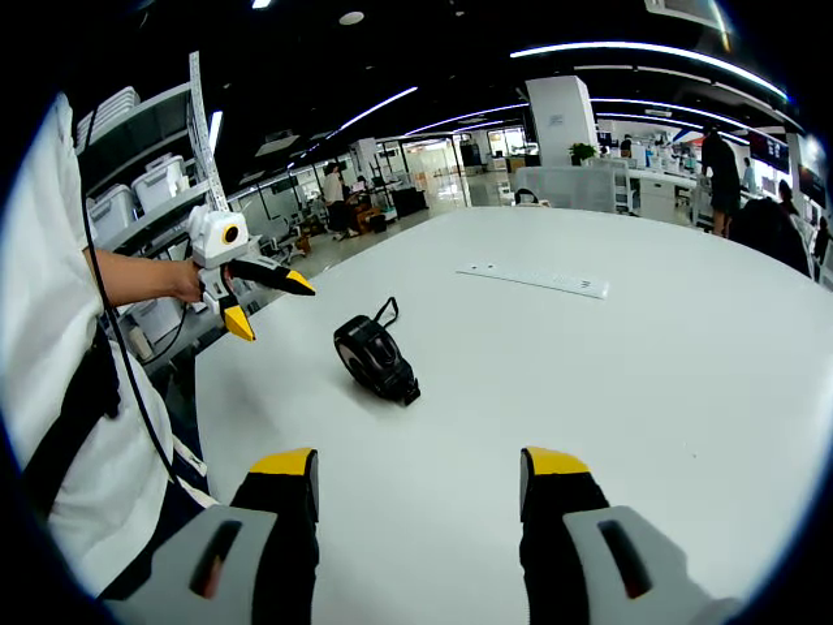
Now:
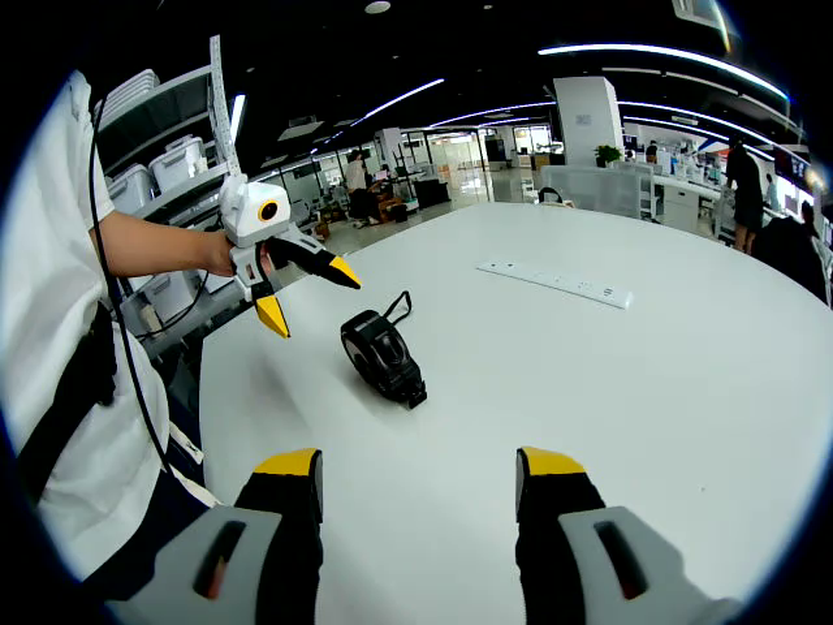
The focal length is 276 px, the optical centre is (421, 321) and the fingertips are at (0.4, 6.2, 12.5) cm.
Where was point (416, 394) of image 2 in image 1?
[411, 391]
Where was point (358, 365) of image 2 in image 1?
[353, 368]
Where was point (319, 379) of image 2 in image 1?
[314, 385]
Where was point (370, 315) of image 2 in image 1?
[361, 320]
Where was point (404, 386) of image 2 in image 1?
[398, 384]
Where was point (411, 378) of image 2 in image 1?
[404, 376]
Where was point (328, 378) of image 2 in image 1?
[323, 383]
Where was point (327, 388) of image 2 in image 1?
[323, 393]
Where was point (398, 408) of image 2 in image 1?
[394, 406]
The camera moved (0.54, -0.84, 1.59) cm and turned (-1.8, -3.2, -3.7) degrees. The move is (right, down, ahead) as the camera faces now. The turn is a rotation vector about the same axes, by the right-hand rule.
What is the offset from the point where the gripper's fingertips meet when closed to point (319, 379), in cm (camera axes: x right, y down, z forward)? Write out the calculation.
Same point in image 1: (314, 385)
Lens distortion: too large to triangulate
Depth by eye ≈ 34.6 cm
Right of the camera ≈ -13.7 cm
Down from the camera ≈ 7.8 cm
Offset = (right, down, depth) - fingertips = (-13.7, 7.8, 34.6) - (0.4, 6.2, 12.5) = (-14.1, 1.6, 22.1) cm
Between the fingers? no
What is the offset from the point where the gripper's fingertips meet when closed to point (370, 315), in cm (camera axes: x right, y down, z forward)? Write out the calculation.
Same point in image 1: (361, 320)
Lens distortion: small
With the camera's turn undone = (361, 320) rotated by (1.8, 3.2, 3.7) degrees = (377, 308)
Disparity in x = 377 - 370 = 7 px, too small to triangulate
Depth by eye ≈ 28.3 cm
Right of the camera ≈ -5.4 cm
Down from the camera ≈ -0.6 cm
Offset = (right, down, depth) - fingertips = (-5.4, -0.6, 28.3) - (0.4, 6.2, 12.5) = (-5.8, -6.8, 15.8) cm
Between the fingers? no
